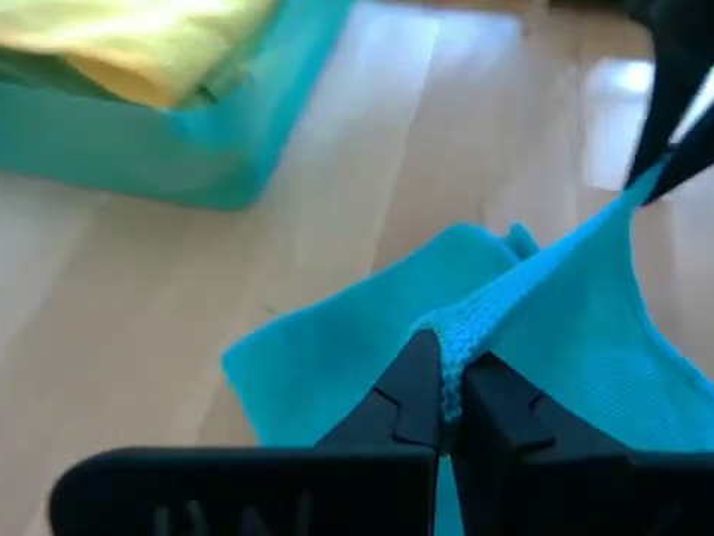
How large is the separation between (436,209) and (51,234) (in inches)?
7.43

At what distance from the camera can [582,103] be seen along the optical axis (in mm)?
277

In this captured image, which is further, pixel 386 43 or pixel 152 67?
pixel 386 43

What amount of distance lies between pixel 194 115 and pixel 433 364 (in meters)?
0.158

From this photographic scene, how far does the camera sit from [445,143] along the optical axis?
0.871ft

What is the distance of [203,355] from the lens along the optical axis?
0.678 ft

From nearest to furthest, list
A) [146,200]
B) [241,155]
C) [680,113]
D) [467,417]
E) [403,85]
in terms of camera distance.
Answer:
[467,417] → [680,113] → [241,155] → [146,200] → [403,85]

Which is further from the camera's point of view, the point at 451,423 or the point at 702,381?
the point at 702,381

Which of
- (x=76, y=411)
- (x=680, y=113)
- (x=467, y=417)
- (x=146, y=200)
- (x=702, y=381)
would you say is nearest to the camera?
(x=467, y=417)

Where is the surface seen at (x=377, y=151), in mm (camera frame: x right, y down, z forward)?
(12, -64, 266)

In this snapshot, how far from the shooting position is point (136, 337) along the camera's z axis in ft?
0.700

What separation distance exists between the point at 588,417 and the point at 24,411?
21.7cm

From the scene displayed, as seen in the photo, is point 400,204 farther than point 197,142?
Yes

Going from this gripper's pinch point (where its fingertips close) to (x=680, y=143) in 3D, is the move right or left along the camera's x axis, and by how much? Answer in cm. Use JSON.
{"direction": "right", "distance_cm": 9.2}

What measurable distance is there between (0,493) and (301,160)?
0.189 metres

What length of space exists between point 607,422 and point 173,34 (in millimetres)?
220

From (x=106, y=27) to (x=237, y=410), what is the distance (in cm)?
15.4

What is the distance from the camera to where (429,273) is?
21.5 centimetres

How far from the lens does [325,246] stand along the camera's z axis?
233 mm

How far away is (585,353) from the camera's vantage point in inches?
7.17

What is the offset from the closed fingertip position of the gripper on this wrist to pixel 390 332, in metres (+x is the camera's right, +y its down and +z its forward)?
(-0.006, 0.007, 0.096)

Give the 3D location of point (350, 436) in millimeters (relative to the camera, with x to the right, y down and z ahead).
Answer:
(-1, 21, 61)

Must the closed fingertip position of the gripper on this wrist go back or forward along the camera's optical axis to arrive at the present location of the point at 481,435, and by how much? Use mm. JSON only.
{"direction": "back", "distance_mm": 35}

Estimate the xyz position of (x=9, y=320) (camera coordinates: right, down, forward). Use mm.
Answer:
(-150, 23, 222)

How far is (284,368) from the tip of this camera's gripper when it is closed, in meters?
0.104

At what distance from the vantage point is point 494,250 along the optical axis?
21.4cm

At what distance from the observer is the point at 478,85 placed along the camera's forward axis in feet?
0.954
